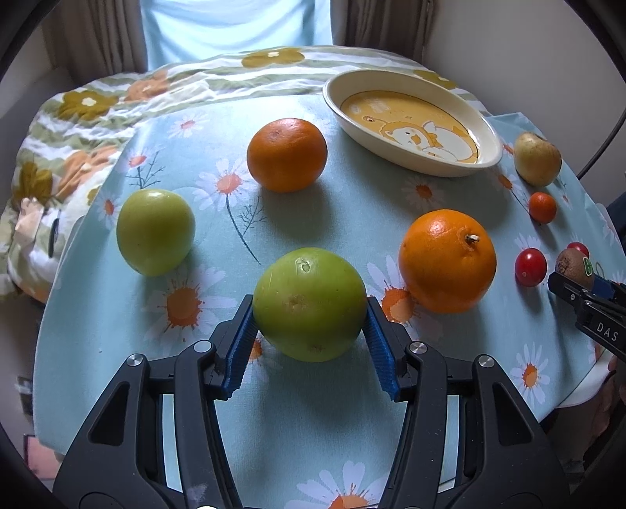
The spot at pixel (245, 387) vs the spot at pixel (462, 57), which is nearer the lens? the spot at pixel (245, 387)
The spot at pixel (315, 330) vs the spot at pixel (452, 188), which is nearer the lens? the spot at pixel (315, 330)
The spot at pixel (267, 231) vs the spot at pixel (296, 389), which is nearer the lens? the spot at pixel (296, 389)
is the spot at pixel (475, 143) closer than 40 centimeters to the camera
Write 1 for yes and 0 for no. 1
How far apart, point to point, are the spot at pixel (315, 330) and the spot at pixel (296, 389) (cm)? ~5 centimeters
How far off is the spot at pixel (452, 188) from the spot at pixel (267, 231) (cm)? ~16 centimeters
